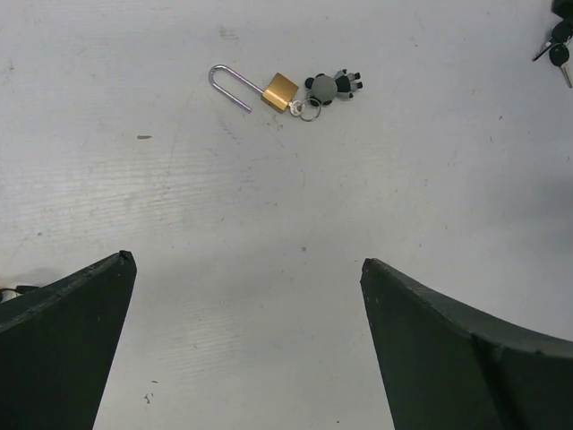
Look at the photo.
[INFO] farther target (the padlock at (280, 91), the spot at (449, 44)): spot at (449, 44)
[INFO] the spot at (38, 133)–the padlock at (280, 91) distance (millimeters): 223
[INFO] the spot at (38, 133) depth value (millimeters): 323
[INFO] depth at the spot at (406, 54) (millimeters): 431
